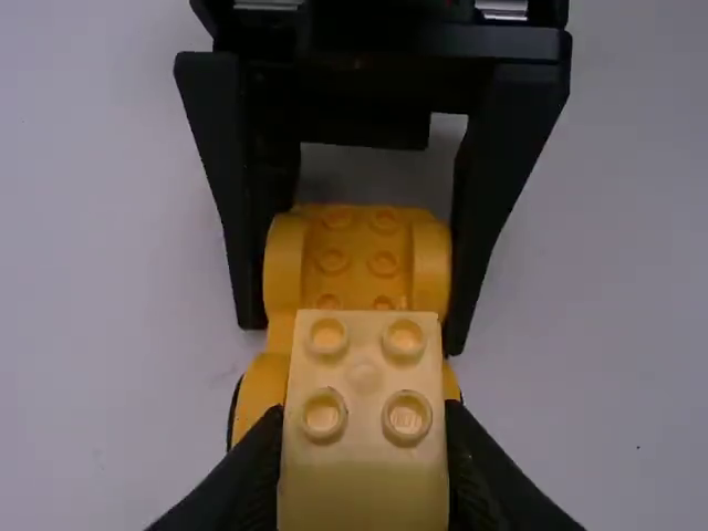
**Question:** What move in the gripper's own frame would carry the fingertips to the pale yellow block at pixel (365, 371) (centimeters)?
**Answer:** For the jaws to reach the pale yellow block at pixel (365, 371), they need to travel 0.0 cm to the left, 1.5 cm up and 0.1 cm forward.

